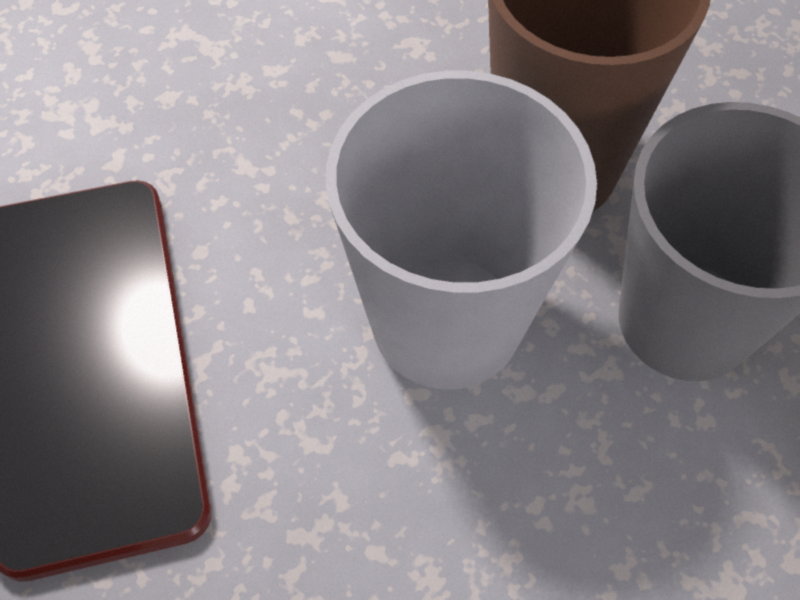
whether the surface at x=66, y=285 is farther from the viewer than the surface at x=645, y=88 -> Yes
Estimate how far from the lens the cup located at x=722, y=227 is. Answer in m. -> 0.360 m
camera to the surface at x=411, y=351 longer than camera to the surface at x=206, y=8? -> No
what is distance of the surface at x=690, y=207 to the camera
Answer in m. -> 0.354 m
Estimate the camera's range to the surface at x=695, y=166. Answer in m. -> 0.337 m
At what distance from the camera does the surface at x=397, y=246 appear in m? -> 0.363 m
For the log: distance between the cup located at x=722, y=227 and the surface at x=397, y=246 in m? -> 0.114 m
